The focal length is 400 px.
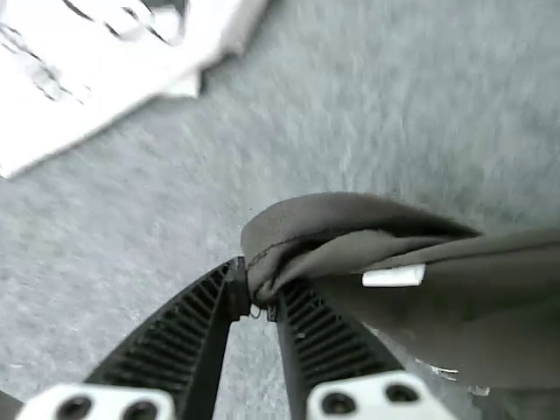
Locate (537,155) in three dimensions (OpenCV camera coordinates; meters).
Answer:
(0.140, -0.026, 0.209)

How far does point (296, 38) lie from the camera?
23.0 cm

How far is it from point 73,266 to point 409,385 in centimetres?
24.4

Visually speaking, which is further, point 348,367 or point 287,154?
point 287,154

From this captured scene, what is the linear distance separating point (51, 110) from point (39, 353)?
16.3cm

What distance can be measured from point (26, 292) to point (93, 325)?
0.053 meters

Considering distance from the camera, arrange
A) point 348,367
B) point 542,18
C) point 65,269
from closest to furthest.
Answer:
1. point 348,367
2. point 542,18
3. point 65,269

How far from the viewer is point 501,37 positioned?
0.703 ft

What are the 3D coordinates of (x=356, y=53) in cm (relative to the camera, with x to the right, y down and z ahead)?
(4.8, -8.5, 22.4)

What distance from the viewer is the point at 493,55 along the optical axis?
0.215 metres

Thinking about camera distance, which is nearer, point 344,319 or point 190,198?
point 344,319

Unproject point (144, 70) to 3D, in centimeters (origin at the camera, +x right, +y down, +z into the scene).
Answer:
(-7.7, -8.2, 24.5)

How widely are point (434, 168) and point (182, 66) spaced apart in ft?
0.518

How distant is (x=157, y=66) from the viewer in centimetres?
24.4

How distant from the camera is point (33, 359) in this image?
272mm

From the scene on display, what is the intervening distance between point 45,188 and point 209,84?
13.0cm

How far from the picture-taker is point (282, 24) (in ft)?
0.757

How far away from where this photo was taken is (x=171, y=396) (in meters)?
0.076

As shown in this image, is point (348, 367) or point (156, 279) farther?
point (156, 279)

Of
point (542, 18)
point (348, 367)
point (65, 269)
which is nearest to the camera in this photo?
point (348, 367)

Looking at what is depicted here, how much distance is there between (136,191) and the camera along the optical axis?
0.826 feet

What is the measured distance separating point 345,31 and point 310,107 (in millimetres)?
46

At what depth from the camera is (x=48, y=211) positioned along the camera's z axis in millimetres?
265
